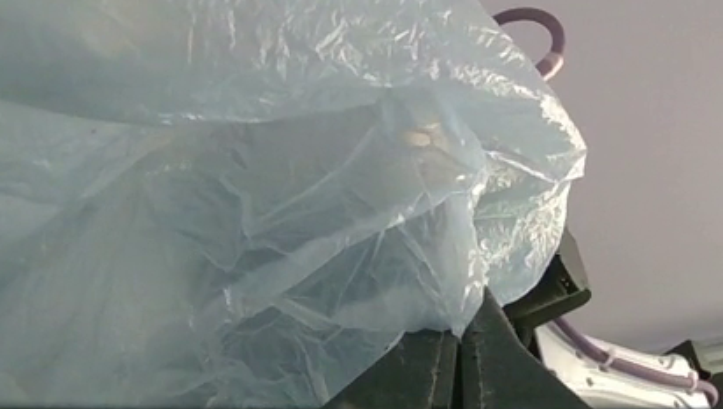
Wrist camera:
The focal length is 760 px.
(1) In this image, which is closer: the spot at (x=667, y=197) or the spot at (x=151, y=394)?
Solution: The spot at (x=151, y=394) sits closer.
(2) i need the depth for the spot at (x=197, y=120)
Report lengths in cm.
Solution: Approximately 16.5 cm.
(3) Answer this for the image: the spot at (x=408, y=315) closer to the camera than the spot at (x=334, y=27)? (Y/N)
Solution: Y.
(4) Depth reading at the spot at (x=81, y=234)? Report lengths in cm.
Solution: Roughly 16.9 cm.
(5) How far is the spot at (x=304, y=288) from where the picture was taken? Report lengths in cm.
Solution: Estimated at 14.0 cm.
